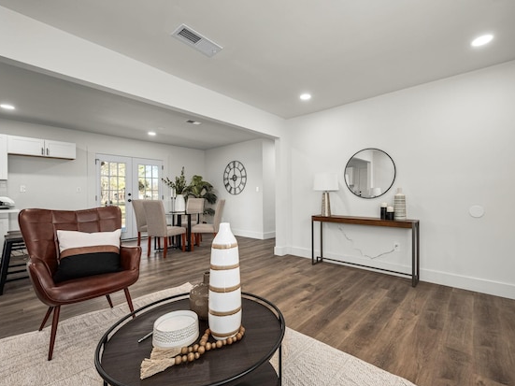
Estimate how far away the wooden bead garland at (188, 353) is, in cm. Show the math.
Endpoints: (140, 367), (244, 328)
Real size ~ 42.2 cm
Apparent size = sqrt((244 - 140)**2 + (367 - 328)**2) = 111 px
Focal length ~ 240 px
Distance = focal length * real size / apparent size = 240 * 42.2 / 111 = 91.2 cm
